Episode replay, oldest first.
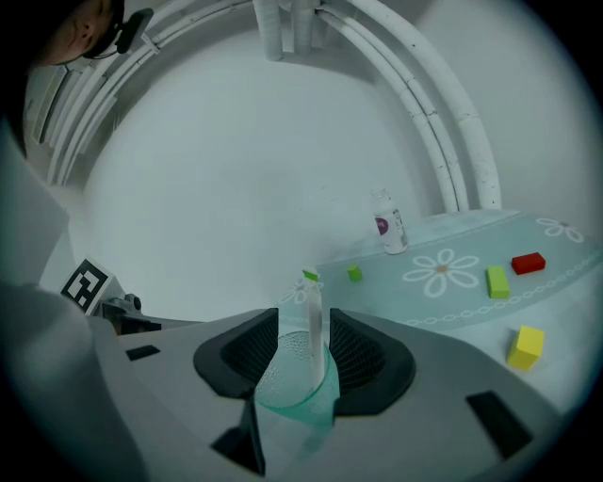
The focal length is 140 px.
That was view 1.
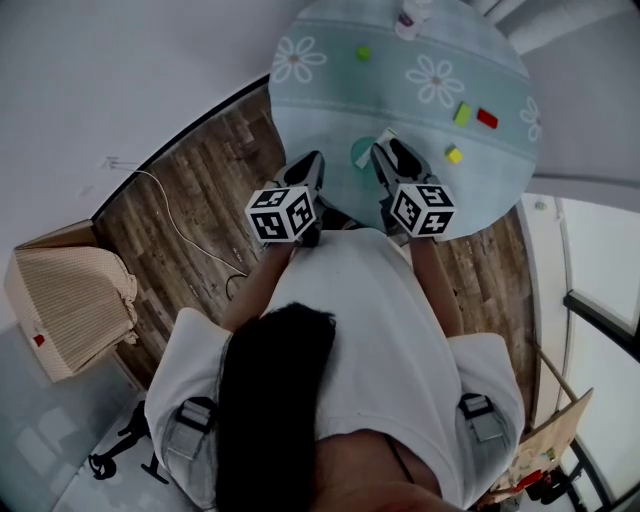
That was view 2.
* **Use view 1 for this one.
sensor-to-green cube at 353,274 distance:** 34.3 cm
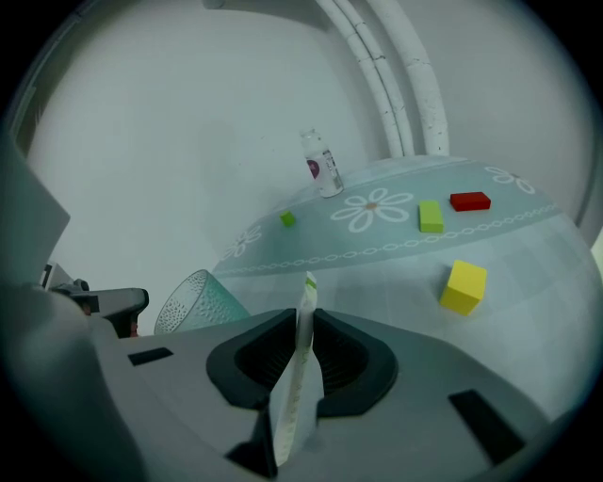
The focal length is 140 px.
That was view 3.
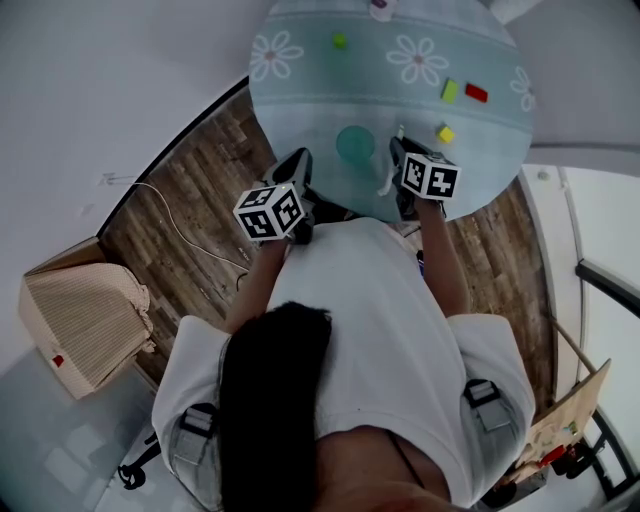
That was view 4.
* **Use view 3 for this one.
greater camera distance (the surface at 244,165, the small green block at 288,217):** the surface at 244,165
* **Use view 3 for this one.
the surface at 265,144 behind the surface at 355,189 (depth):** 23.4 cm
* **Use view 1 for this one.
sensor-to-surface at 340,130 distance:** 64.4 cm
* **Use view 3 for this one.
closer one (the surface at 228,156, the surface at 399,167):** the surface at 399,167
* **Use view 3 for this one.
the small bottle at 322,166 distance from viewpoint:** 33.2 cm
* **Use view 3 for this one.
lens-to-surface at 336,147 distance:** 67.5 cm
